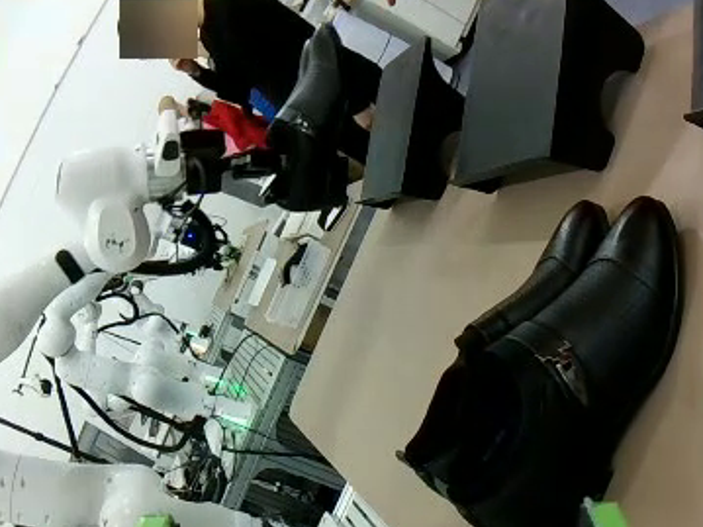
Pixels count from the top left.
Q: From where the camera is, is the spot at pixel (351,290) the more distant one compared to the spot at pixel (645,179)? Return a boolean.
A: true
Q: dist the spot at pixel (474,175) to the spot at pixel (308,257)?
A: 1.59 metres
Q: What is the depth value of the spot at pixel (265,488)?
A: I'd estimate 2.33 metres.
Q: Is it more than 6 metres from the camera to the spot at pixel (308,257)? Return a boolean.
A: false
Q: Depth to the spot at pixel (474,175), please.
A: Somewhere near 0.77 metres.
